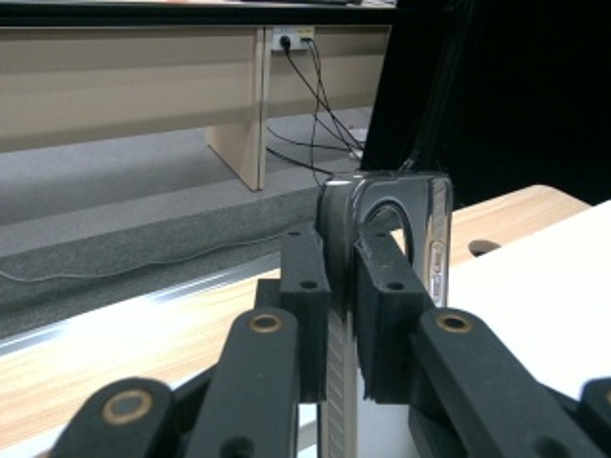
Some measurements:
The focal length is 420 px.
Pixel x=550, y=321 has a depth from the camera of 0.39 metres.
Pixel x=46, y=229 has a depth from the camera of 1.53 metres.
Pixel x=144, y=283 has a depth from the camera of 1.35 metres.
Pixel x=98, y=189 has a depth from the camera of 1.79 metres.
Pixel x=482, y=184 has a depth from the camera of 1.43 metres.
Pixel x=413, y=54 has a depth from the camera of 1.38 metres.
